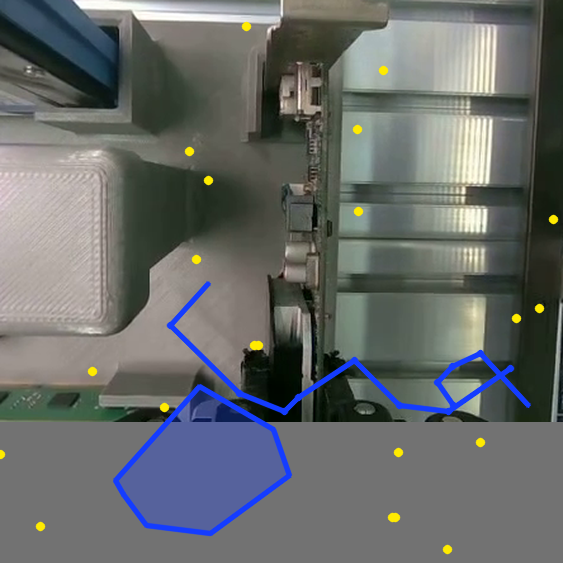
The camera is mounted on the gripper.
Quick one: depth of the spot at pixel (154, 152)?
209 mm

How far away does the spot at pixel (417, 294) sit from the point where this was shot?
224 mm

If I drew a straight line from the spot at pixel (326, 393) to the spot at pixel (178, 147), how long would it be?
123 mm

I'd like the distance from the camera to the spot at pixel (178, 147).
210 mm

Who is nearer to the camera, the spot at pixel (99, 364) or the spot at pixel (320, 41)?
the spot at pixel (320, 41)

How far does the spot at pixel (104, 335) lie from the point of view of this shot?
74 mm

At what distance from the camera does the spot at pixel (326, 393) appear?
128 mm

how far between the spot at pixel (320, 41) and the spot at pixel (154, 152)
113 mm

